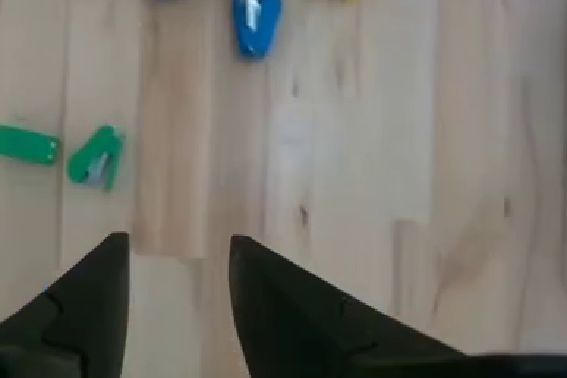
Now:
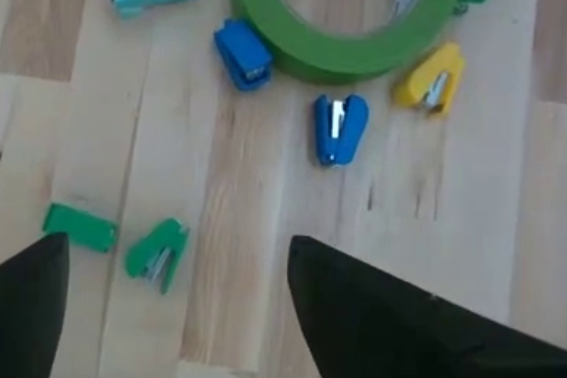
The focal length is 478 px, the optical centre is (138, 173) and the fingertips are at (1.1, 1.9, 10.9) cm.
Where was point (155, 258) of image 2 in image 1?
[95, 163]
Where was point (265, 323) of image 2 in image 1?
[206, 209]
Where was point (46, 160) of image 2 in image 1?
out of view
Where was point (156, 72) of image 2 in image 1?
out of view
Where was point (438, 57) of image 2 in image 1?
out of view
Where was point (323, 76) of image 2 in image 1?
out of view
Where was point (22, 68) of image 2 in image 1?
out of view
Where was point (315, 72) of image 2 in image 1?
out of view
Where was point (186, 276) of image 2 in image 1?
[130, 174]
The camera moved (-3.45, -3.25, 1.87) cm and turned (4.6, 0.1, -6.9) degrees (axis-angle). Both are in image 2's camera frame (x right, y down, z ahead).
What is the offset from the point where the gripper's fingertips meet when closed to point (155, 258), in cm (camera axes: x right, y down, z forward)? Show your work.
In image 1: (95, 163)
Lens distortion: small
With the camera's turn undone = (95, 163) rotated by (-4.6, -0.1, 6.9) degrees = (93, 196)
Parallax in x = 93 - 155 = -62 px
Pixels from centre = 93 - 138 = -45 px
Depth = (focal length * move right - pixels from centre * move ahead) / parallax = (478 * (-3.45) - (-45) * 1.87) / (-62) = (-1649.1 - (-84.15)) / (-62) = -1564.95 / (-62) = 25.2 cm
Right of the camera = (x - centre x) * depth / focal length = (155 - 138) * 25.2 / 478 = 0.9 cm
Down from the camera = (y - centre y) * depth / focal length = (258 - 173) * 25.2 / 478 = 4.5 cm
Offset = (right, down, depth) - fingertips = (0.9, 4.5, 25.2) - (1.1, 1.9, 10.9) = (-0.2, 2.6, 14.3) cm
If I closed now, would that point be between the fingertips? no
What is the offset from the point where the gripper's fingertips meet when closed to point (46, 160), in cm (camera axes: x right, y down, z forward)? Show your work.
In image 1: out of view, so can't triangulate
Estimated depth: about 27.7 cm
Right of the camera = (x - centre x) * depth / focal length = (46 - 138) * 27.7 / 478 = -5.3 cm
Down from the camera = (y - centre y) * depth / focal length = (160 - 173) * 27.7 / 478 = -0.8 cm
Offset = (right, down, depth) - fingertips = (-5.3, -0.8, 27.7) - (1.1, 1.9, 10.9) = (-6.4, -2.7, 16.8) cm
If I closed now, would that point be between the fingertips? no
